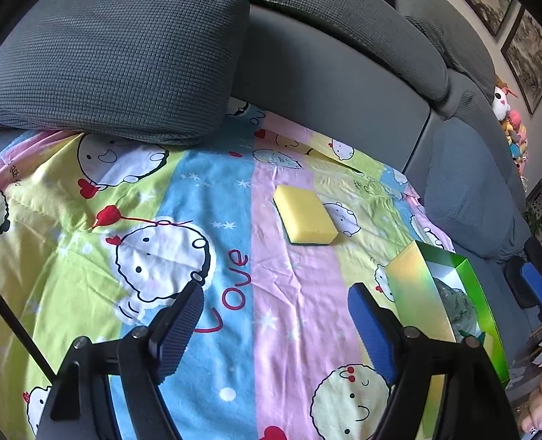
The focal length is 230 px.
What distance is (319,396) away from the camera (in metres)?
0.153

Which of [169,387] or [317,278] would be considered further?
[317,278]

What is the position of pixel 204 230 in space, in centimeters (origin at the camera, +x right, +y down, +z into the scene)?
(-7.3, 1.1, 24.2)

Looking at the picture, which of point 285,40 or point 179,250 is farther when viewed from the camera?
point 285,40

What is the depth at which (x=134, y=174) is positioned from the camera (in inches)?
10.72

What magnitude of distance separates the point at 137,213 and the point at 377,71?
612 mm

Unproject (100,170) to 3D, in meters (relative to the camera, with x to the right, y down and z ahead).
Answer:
(-0.241, -0.071, 0.254)

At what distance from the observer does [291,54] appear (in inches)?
16.57

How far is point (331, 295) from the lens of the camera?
0.240 metres

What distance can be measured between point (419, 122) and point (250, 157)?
54.1 centimetres

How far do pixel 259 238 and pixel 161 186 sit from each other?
0.459 ft

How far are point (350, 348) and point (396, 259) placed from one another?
0.478 ft

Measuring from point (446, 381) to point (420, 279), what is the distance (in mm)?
217

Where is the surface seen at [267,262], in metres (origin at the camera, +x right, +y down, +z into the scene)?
(-0.004, 0.046, 0.246)

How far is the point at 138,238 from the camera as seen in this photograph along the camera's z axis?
205mm

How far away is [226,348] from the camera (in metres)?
0.165

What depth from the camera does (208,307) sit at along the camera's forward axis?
18.5cm

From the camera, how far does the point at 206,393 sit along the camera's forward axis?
0.430ft

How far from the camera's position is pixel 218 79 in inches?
11.93

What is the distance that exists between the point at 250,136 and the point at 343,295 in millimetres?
396

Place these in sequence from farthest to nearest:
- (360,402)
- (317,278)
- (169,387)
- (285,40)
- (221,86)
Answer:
(285,40) > (221,86) > (317,278) > (360,402) > (169,387)

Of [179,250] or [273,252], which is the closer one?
[179,250]

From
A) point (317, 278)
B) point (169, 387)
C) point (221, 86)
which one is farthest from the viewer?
point (221, 86)
